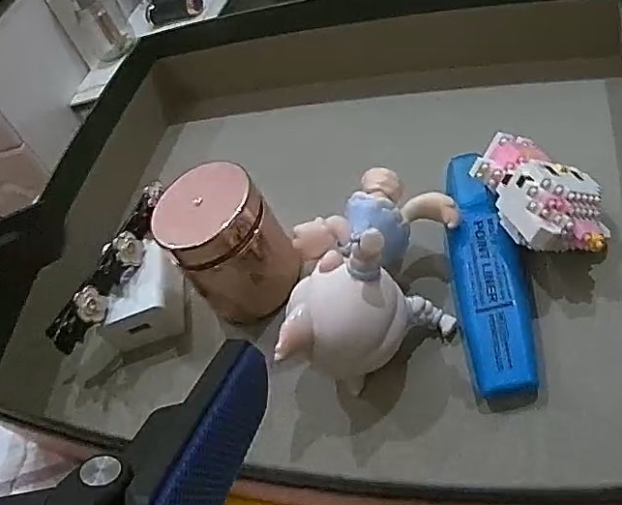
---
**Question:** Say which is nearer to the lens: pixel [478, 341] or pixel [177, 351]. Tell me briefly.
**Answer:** Pixel [478, 341] is the nearer one.

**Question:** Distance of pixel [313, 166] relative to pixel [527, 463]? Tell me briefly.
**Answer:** I get 18.0 cm.

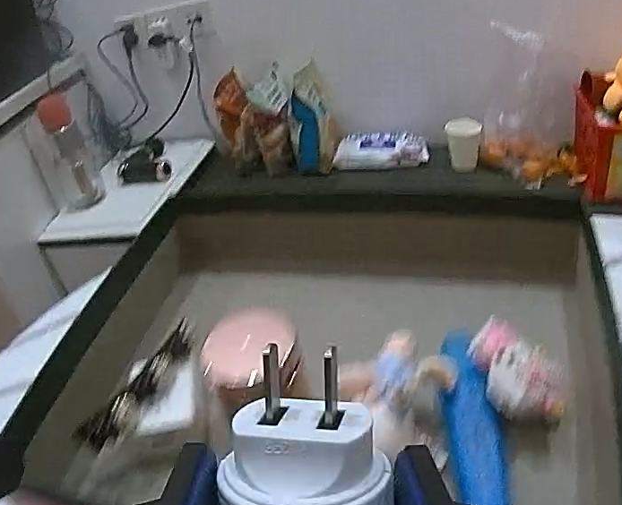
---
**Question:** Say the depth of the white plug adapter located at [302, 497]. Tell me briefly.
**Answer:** That's 9.6 cm.

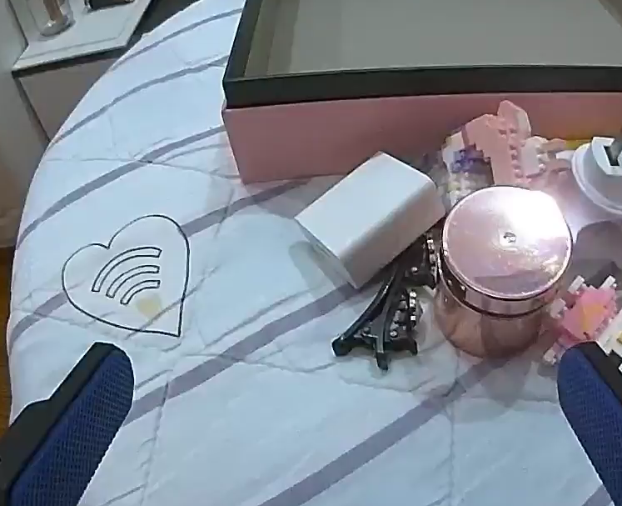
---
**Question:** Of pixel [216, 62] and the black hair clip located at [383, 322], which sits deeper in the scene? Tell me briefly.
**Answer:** Pixel [216, 62] is more distant.

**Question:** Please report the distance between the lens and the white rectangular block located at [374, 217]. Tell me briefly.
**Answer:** That's 19.8 cm.

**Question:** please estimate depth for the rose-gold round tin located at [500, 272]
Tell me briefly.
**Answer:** Around 15.5 cm.

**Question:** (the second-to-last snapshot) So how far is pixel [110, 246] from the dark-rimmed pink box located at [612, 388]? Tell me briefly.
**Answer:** Around 103.1 cm.

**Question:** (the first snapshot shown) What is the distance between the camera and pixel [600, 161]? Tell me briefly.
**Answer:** Close to 23.5 cm.

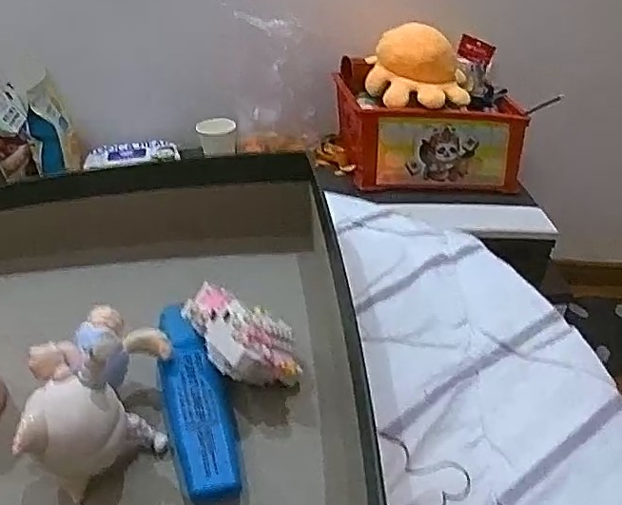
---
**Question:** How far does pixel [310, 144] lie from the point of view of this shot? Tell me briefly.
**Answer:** Looks like 117.0 cm.

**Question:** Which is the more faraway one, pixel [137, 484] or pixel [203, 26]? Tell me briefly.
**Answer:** Pixel [203, 26] sits farther back.

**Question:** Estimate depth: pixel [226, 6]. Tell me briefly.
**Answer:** Its depth is about 107.2 cm.

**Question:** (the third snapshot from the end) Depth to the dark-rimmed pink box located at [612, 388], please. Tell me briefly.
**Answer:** 21.5 cm or so.

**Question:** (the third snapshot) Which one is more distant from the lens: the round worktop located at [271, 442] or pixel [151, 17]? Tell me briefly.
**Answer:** Pixel [151, 17] is farther.

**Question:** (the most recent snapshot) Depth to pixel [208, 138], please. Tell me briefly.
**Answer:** Estimated at 109.9 cm.

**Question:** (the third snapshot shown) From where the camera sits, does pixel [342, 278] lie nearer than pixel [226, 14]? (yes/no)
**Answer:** yes

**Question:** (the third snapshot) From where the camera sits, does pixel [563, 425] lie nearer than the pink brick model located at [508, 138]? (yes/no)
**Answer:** yes

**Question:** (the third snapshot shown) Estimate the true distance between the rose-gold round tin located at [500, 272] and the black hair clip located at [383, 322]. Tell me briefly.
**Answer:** 5.2 cm

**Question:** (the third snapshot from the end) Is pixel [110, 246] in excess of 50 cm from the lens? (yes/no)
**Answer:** yes

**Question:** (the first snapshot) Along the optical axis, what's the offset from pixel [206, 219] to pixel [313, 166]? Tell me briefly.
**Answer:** By about 7.4 cm.

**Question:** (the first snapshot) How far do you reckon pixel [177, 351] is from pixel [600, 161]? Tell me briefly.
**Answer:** ~20.7 cm

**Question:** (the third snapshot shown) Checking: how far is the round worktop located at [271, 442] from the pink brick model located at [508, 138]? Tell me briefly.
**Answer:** Estimated: 14.9 cm.

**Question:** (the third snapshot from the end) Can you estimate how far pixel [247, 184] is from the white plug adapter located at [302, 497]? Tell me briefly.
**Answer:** ~112.1 cm

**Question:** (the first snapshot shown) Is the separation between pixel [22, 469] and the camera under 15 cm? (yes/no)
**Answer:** no

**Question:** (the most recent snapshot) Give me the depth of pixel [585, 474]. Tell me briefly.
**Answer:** Looks like 23.0 cm.

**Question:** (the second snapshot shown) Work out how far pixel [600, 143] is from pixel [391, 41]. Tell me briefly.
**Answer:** Looks like 47.1 cm.

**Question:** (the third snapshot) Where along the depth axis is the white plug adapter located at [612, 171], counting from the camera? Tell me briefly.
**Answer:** 17.1 cm or so.

